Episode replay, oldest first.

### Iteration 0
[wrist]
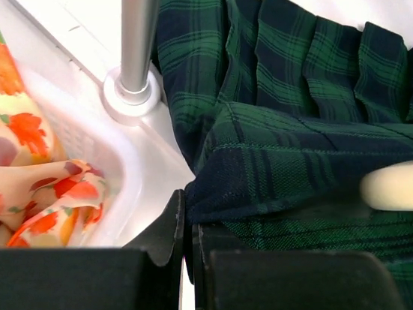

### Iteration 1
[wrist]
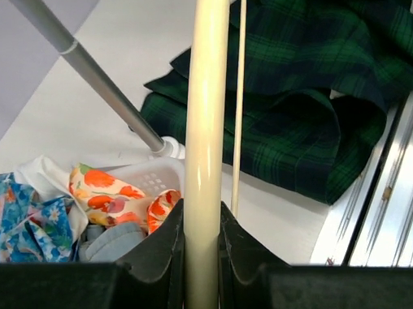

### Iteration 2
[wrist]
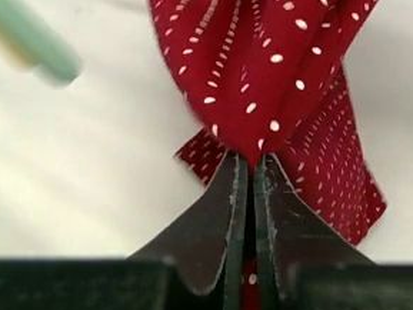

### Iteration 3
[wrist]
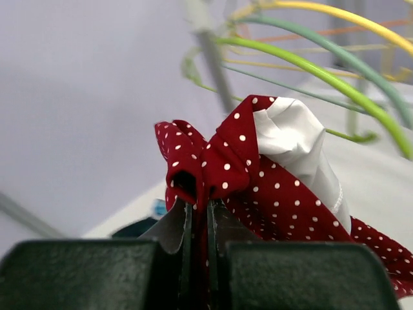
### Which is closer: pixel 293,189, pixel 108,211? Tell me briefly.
Going with pixel 293,189.

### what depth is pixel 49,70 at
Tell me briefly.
59 cm, roughly.

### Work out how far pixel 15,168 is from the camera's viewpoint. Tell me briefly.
66 cm.

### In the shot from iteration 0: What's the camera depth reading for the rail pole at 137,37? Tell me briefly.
The depth is 19 cm.

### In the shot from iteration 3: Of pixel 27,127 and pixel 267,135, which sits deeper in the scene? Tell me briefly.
Pixel 27,127 is the more distant one.

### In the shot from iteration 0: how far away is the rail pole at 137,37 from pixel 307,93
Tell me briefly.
Close to 22 cm.

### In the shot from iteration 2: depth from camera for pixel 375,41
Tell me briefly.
That's 56 cm.

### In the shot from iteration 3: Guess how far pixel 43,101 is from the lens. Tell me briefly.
I'd estimate 61 cm.

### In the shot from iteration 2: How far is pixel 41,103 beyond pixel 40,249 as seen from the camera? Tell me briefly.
It's 10 cm deeper.

